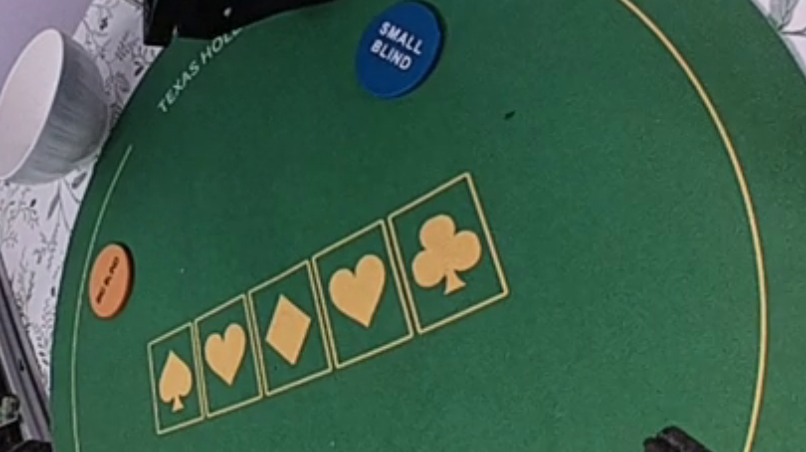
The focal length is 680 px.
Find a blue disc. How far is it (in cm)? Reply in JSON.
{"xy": [399, 50], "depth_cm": 31.9}
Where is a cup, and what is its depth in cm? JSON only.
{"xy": [48, 130], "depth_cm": 42.7}
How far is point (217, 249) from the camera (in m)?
0.363
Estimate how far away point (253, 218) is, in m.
0.353
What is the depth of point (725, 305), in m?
0.194
